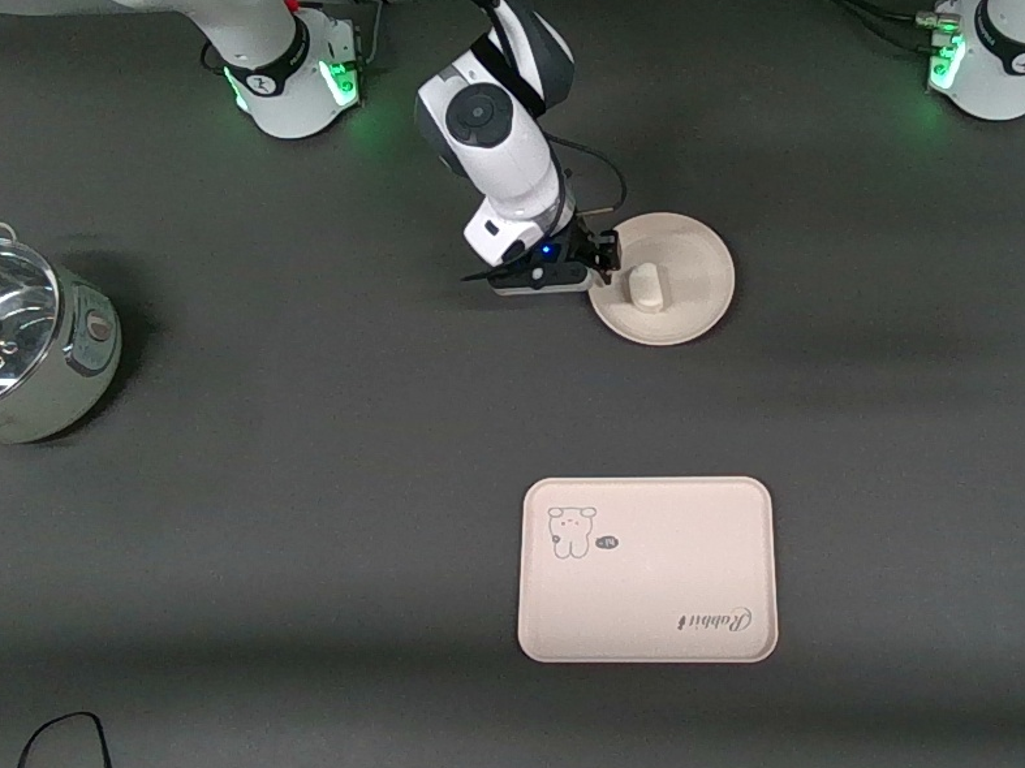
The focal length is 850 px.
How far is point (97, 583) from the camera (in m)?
1.049
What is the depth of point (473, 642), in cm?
100.8
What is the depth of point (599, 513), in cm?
105.2
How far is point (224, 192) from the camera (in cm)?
124.1
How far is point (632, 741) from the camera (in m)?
0.962
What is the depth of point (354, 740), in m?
0.973
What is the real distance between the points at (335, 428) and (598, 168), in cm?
51.1
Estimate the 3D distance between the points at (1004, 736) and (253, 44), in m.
1.238
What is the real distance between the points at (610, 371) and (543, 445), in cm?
13.2
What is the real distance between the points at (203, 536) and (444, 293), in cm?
43.4
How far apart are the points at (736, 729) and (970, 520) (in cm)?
37.6
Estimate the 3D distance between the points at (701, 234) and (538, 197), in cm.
33.5
